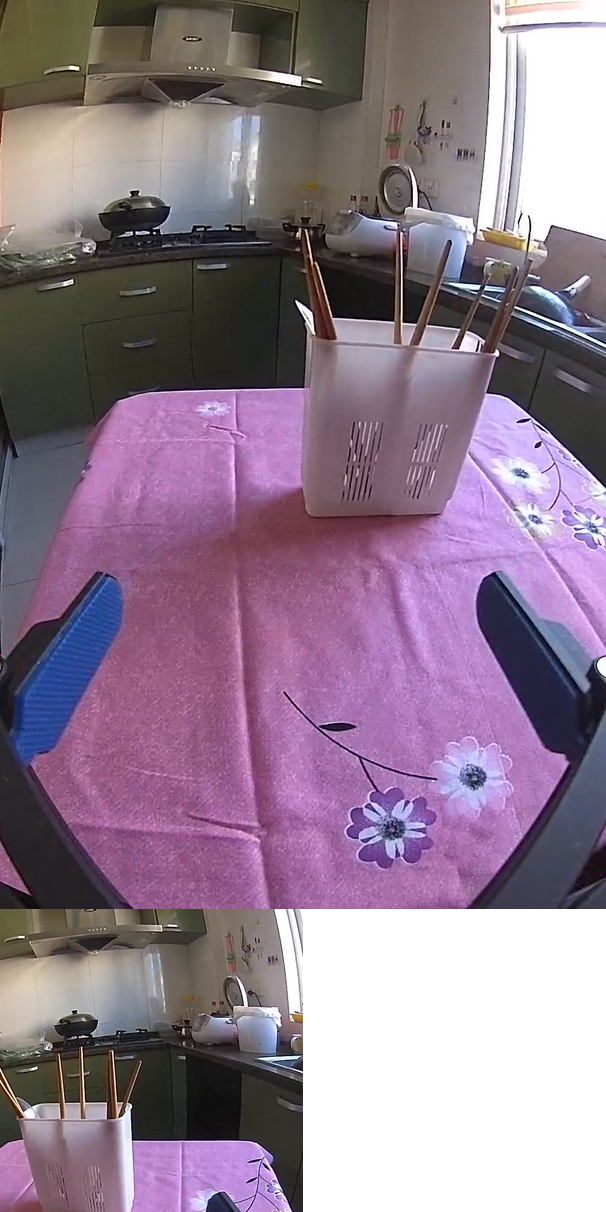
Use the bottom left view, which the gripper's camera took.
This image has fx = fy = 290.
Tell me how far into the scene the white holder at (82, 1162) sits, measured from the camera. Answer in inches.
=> about 12.9 inches
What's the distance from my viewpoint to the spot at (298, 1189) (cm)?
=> about 76.4 centimetres
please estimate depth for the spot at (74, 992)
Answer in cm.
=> about 228.6 centimetres
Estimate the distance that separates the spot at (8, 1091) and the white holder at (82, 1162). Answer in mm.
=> about 130 millimetres
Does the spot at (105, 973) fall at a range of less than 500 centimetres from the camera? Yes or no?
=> yes
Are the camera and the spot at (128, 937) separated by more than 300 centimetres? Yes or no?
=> no
